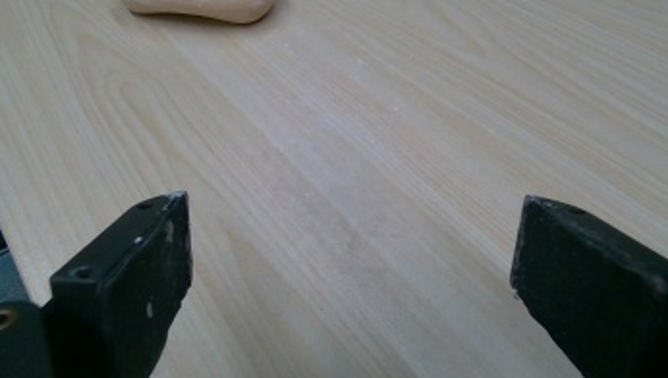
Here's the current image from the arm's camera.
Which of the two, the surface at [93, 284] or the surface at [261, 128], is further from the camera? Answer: the surface at [261, 128]
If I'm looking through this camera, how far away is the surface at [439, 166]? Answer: 7.3 inches
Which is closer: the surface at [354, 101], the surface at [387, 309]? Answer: the surface at [387, 309]
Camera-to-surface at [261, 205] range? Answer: 6.6 inches
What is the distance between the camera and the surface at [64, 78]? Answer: 8.0 inches
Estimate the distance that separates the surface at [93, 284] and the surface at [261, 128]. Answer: 5.5 inches
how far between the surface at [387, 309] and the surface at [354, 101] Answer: 4.1 inches
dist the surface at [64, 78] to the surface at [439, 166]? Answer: 7.4 inches
